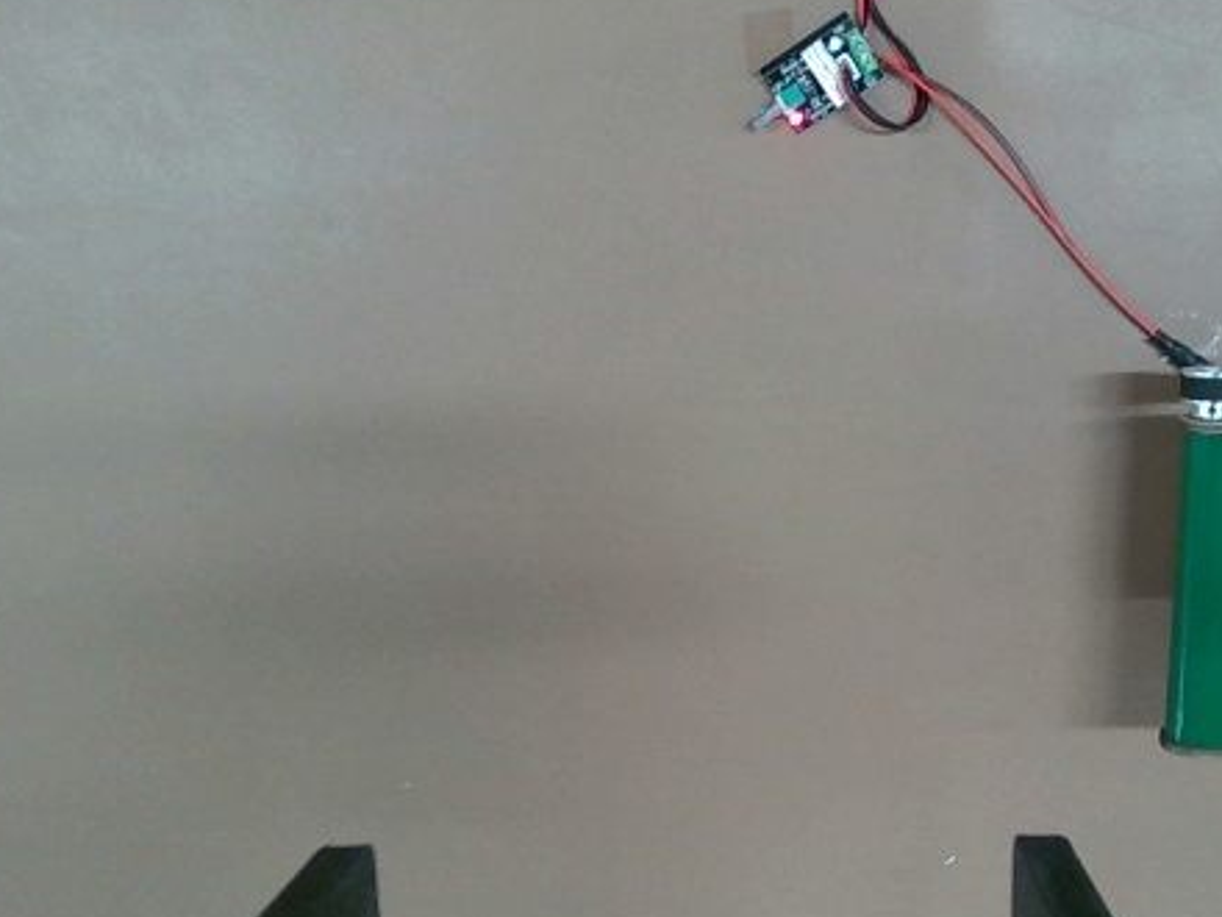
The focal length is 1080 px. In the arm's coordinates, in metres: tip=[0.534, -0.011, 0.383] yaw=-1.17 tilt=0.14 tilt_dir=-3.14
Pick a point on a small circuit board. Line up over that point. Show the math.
Small circuit board: pixel (831, 65)
Going straight down, the gripper lands at: (790, 417)
Error right in the image ≈ 0.023 m
Error up in the image ≈ 0.169 m
Image right, in the arm's axes = (cos(yaw), sin(yaw)) = (cos(-1.17), sin(-1.17)) = (0.390, -0.921)
Image up, in the arm's axes = (-sin(yaw), cos(yaw)) = (0.921, 0.390)
Move = error right × image right + error up × image up = 0.023 × (0.390, -0.921) + 0.169 × (0.921, 0.390) = (0.165, 0.045) m
New position = tip + move = (0.534, -0.011) + (0.165, 0.045) = (0.699, 0.034) m
Distance to move = √(0.165² + 0.045²) = 0.171 m
Lined up before moving (within 0.02 m)? 0.171 ≥ 0.02, so no
